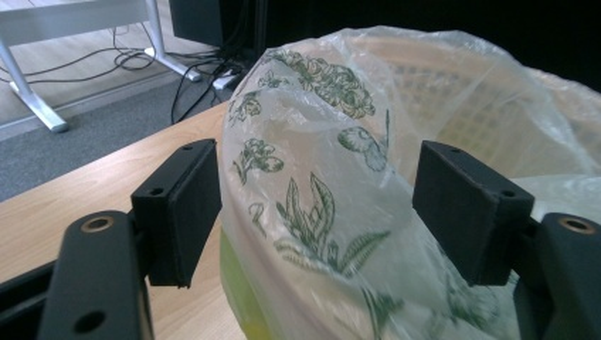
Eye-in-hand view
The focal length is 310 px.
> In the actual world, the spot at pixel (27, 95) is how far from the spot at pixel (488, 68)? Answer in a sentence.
The distance of the spot at pixel (27, 95) from the spot at pixel (488, 68) is about 199 cm.
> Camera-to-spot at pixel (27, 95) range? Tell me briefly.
The spot at pixel (27, 95) sits 151 cm from the camera.
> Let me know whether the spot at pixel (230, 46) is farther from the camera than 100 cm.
yes
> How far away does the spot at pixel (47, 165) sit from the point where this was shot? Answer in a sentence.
From the lens, the spot at pixel (47, 165) is about 127 cm away.
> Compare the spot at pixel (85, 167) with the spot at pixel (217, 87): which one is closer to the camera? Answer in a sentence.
When the spot at pixel (85, 167) and the spot at pixel (217, 87) are compared by distance to the camera, the closer is the spot at pixel (85, 167).
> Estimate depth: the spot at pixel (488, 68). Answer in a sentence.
In camera coordinates, the spot at pixel (488, 68) has a depth of 24 cm.
